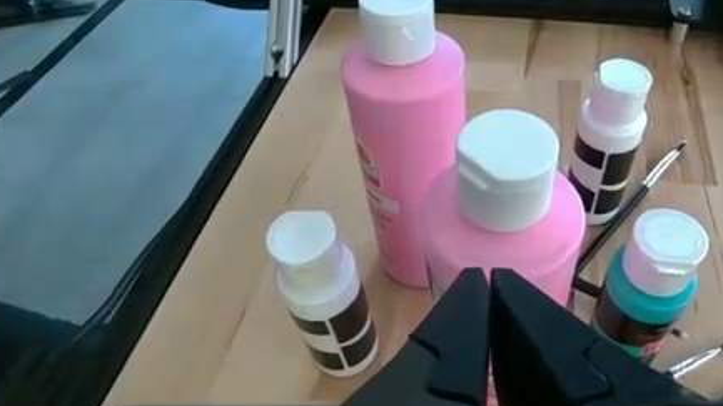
> Sideways distance, fingertips to the wide pink bottle located at x=503, y=219? Use centimetres. Number only. Positive means left.
-0.6
> How much further along its pointing direction must the tool tip go to reach the level of the wide pink bottle located at x=503, y=219? Use centimetres. Number only.
4.1
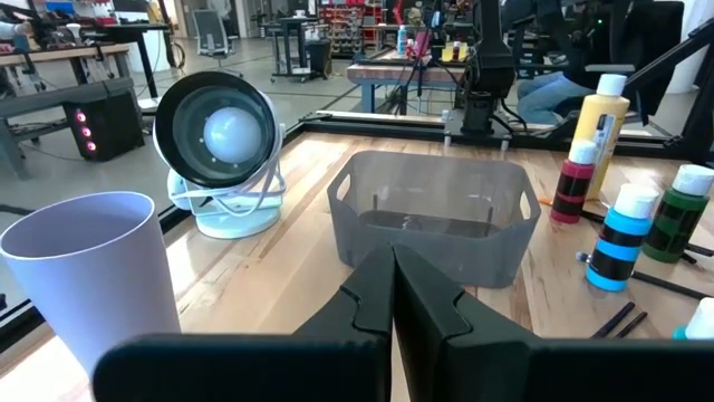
> Sideways distance, fingertips to the grey tray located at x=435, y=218? Use centimetres. Number only. Count left as positive.
-8.6
> How much further along its pointing direction must the tool tip go to reach the level of the grey tray? Use centimetres. Number only.
33.4
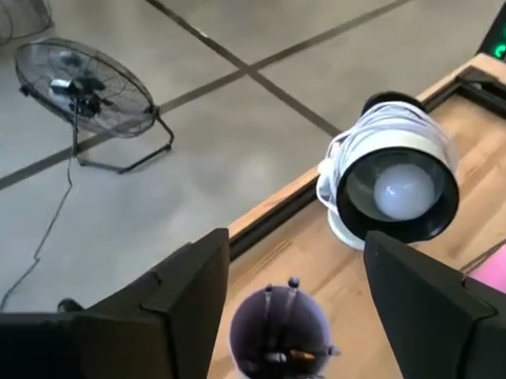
> Sideways distance, fingertips to the paintbrush? Use centimetres. Number only. Count left as positive.
-1.3
> How much further along its pointing direction must the tool tip go to reach the level of the paintbrush? Use centimetres. Number only.
9.6
